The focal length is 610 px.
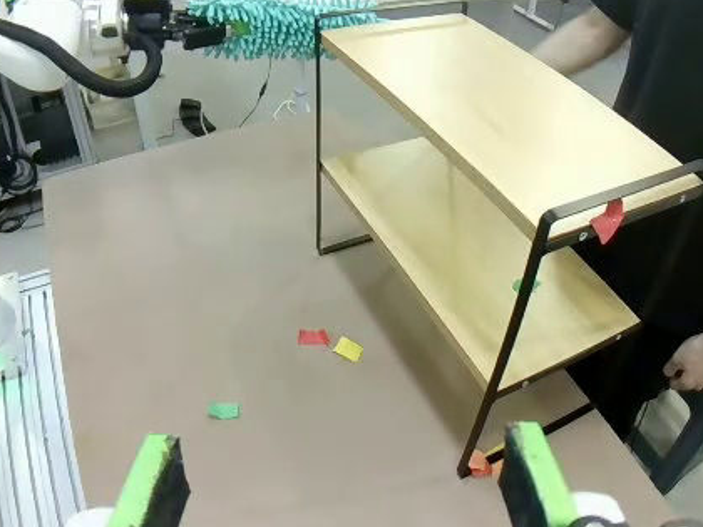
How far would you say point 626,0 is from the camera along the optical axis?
0.742 metres

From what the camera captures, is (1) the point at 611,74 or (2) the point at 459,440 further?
(1) the point at 611,74

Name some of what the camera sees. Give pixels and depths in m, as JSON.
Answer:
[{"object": "red scrap", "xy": [606, 221], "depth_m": 0.410}, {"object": "shelf", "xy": [494, 129], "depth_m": 0.515}]

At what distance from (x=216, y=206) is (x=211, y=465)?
0.459m

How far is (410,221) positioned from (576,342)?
230mm

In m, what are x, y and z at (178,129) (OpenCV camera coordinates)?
(-0.724, -0.568, 2.466)

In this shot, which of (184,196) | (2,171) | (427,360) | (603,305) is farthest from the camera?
(2,171)

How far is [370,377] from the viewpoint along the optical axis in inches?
28.24

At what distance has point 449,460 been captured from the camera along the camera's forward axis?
631mm

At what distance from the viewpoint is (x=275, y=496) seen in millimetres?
610

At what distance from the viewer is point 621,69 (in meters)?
3.185

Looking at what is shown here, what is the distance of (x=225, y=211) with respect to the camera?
3.129 feet

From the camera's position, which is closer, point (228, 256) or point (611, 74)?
point (228, 256)

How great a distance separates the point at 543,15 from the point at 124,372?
153.69 inches

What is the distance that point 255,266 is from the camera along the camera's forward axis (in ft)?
2.825

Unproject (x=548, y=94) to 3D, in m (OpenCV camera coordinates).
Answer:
(0.192, -0.162, 0.558)

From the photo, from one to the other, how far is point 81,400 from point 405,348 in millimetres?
412

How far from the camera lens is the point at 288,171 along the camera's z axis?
1022mm
